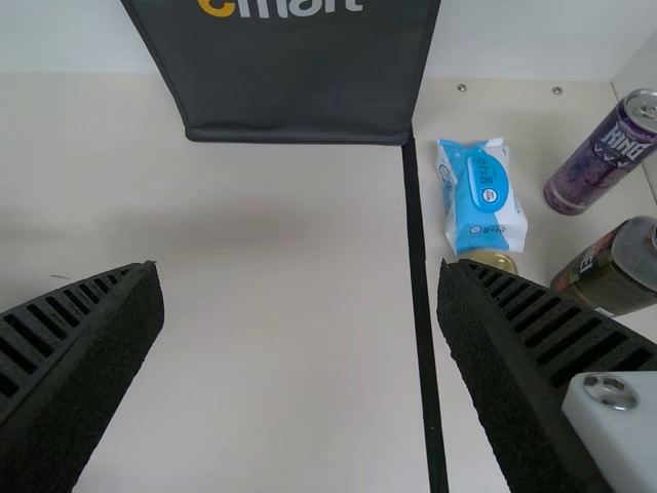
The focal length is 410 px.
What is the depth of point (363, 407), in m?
0.405
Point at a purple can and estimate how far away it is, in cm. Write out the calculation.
Location: (621, 143)
Edge pixels: (590, 136), (627, 173)
Size in the image = √((627 - 590)² + (173 - 136)²) = 52 px
True size ≈ 5.3 cm
Depth = focal length × true size / size in the image = 410 × 5.3 / 52 = 41.8 cm
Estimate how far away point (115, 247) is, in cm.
47.5
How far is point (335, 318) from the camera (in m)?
0.442
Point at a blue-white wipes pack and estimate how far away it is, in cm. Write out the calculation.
Location: (487, 220)
Edge pixels: (443, 200), (512, 191)
Size in the image = √((512 - 443)² + (200 - 191)²) = 70 px
True size ≈ 7.7 cm
Depth = focal length × true size / size in the image = 410 × 7.7 / 70 = 45.1 cm
